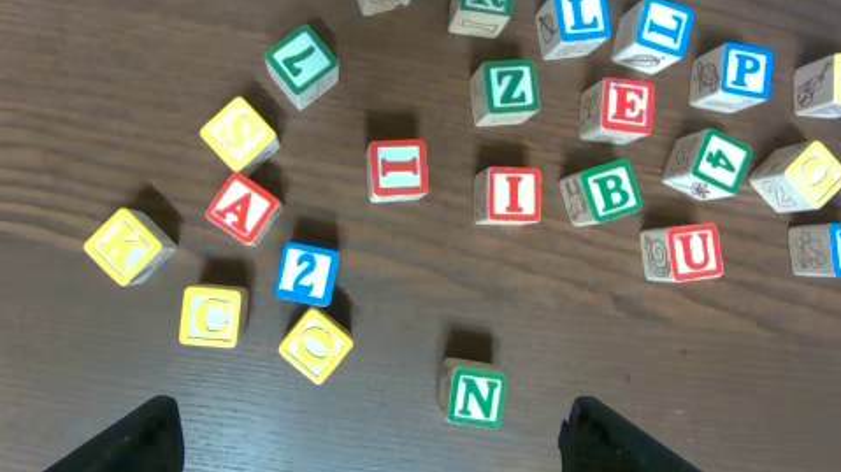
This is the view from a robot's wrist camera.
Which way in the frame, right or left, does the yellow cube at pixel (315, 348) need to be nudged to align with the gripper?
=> right
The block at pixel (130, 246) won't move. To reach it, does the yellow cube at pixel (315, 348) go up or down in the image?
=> up
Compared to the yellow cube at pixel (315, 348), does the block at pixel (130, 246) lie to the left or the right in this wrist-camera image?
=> left
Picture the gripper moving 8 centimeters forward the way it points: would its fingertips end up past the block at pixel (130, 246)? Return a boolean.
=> false
